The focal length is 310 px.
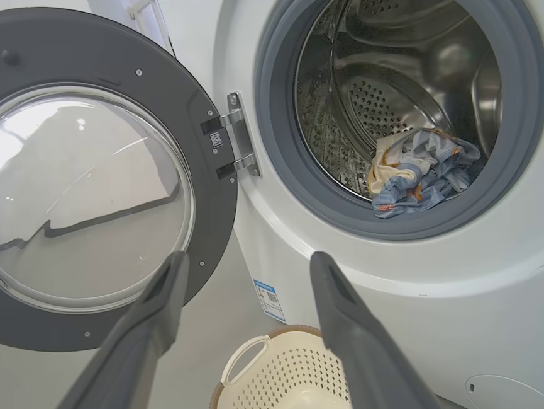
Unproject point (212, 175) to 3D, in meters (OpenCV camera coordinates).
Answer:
(-0.088, -0.043, 0.453)

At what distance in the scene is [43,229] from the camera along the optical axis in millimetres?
343

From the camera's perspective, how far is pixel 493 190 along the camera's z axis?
1.012 ft

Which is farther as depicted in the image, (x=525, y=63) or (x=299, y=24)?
(x=299, y=24)

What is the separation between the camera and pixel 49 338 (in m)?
0.370

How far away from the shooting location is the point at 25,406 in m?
0.605

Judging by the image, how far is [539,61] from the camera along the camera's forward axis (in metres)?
0.247

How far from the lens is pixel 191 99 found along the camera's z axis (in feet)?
1.329

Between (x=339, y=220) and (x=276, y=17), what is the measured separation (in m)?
0.273

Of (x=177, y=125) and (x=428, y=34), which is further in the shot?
(x=428, y=34)

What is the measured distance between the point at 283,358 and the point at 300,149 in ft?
1.131

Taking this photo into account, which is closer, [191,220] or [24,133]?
[24,133]

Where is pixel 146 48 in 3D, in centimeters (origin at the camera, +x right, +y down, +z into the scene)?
(-15.2, -18.9, 35.9)

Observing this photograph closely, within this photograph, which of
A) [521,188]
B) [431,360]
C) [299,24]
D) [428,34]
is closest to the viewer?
[521,188]

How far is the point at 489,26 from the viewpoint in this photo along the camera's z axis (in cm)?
25.1

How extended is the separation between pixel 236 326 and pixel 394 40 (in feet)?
2.159

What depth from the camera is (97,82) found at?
342mm

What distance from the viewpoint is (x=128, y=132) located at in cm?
36.8

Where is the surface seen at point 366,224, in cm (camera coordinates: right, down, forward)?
(12.7, 2.8, 43.3)

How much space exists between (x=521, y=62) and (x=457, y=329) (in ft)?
0.966

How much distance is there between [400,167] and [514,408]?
0.326 metres

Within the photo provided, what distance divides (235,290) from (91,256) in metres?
0.511

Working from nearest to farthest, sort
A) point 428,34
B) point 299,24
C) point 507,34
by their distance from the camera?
point 507,34 < point 299,24 < point 428,34
